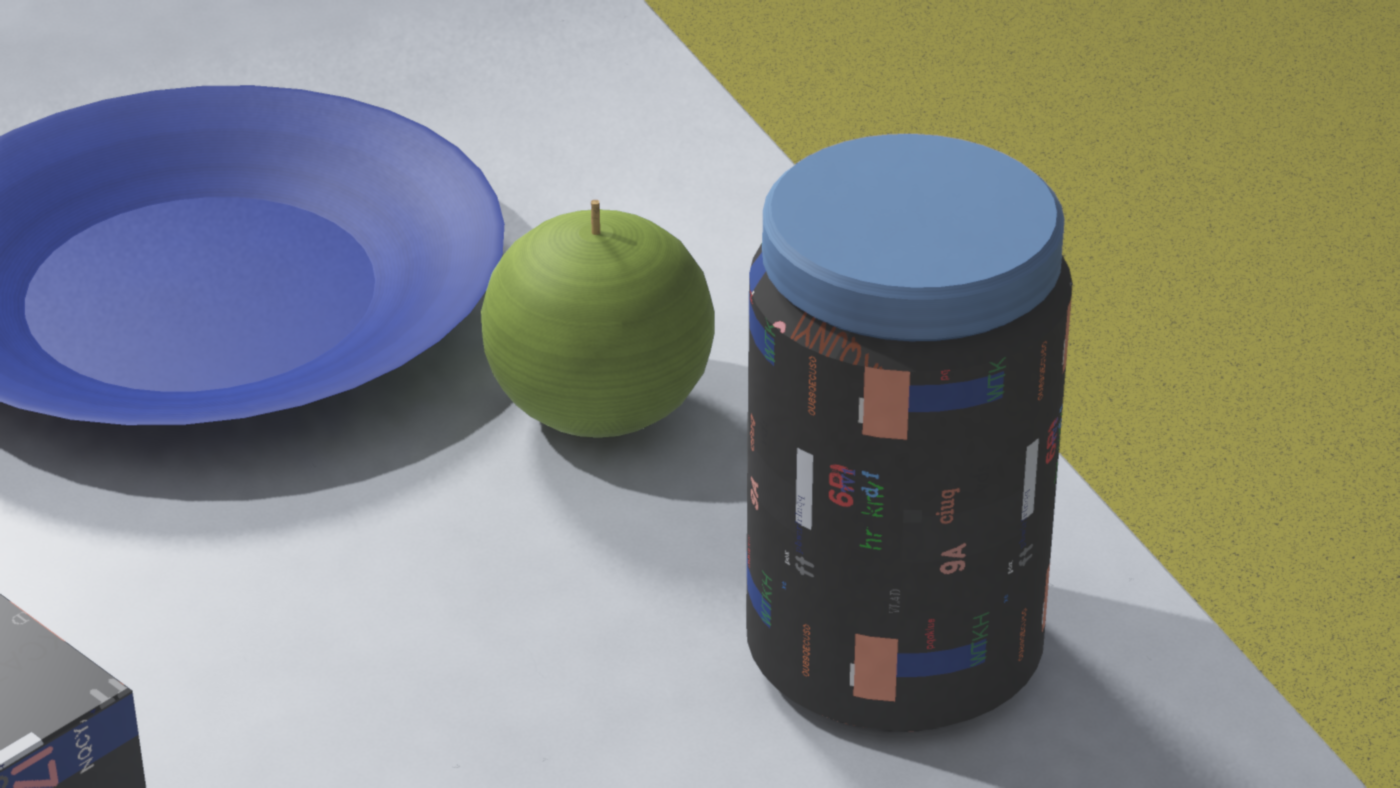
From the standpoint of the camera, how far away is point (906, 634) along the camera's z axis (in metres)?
0.776

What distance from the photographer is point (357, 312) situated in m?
0.949

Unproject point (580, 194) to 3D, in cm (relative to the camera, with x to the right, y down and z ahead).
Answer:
(-3.8, -6.4, 101.0)

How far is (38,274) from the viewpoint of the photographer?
966 millimetres

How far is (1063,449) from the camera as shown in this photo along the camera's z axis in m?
2.103

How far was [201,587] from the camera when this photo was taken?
2.789 ft

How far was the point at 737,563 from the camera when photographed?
85.8 centimetres

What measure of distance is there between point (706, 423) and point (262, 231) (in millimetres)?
168

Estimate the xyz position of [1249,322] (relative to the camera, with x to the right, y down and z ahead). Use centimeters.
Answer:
(38.6, -5.0, 222.3)

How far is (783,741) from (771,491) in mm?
69

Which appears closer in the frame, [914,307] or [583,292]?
[914,307]

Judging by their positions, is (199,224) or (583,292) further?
(199,224)

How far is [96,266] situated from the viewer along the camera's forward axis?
96.9cm

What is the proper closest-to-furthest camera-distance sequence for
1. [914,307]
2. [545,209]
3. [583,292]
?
[914,307] → [583,292] → [545,209]

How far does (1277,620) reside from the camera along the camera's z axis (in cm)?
195.9

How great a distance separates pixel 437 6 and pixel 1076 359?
1.138m

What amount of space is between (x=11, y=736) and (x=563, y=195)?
36.3 centimetres

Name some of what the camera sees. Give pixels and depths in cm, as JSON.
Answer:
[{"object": "jar", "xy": [904, 429], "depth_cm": 73.9}]
